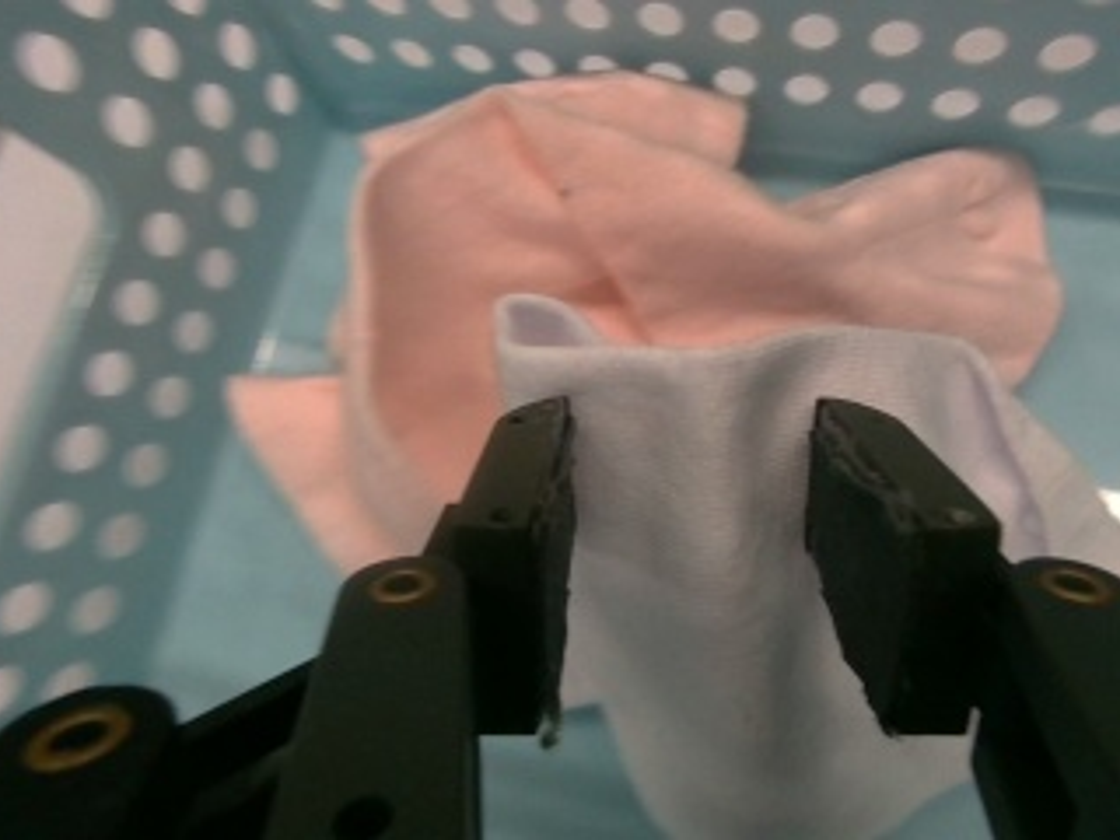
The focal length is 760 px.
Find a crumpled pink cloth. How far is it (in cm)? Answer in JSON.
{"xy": [628, 194], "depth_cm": 14.1}
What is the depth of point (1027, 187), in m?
0.159
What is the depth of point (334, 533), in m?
0.150
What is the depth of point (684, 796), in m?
0.129
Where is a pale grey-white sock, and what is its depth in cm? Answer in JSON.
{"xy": [733, 561], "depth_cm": 10.1}
